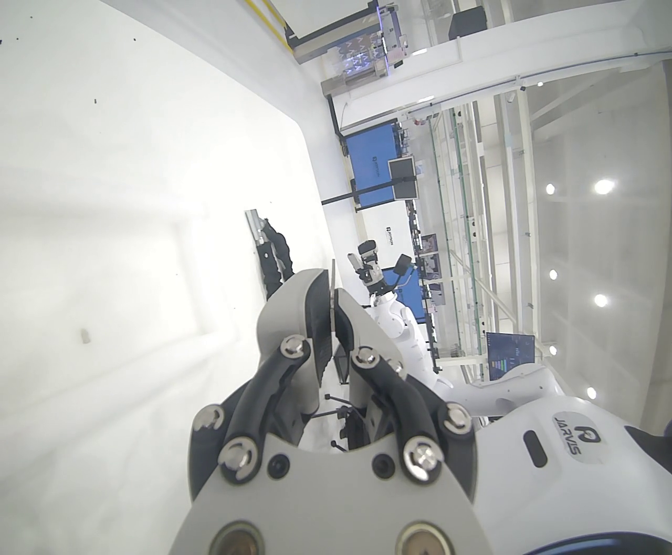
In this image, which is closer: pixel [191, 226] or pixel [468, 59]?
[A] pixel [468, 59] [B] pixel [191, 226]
[B] pixel [191, 226]
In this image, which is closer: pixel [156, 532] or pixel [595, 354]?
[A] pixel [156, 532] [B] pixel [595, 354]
[A] pixel [156, 532]
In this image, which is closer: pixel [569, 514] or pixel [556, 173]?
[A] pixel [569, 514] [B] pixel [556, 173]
[A] pixel [569, 514]
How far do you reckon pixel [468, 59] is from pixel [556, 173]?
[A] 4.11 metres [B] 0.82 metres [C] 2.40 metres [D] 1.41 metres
[C] 2.40 metres
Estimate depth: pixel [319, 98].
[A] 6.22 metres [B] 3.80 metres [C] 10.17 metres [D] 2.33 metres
[B] 3.80 metres
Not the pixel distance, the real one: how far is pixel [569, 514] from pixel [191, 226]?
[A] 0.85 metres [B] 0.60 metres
[B] 0.60 metres
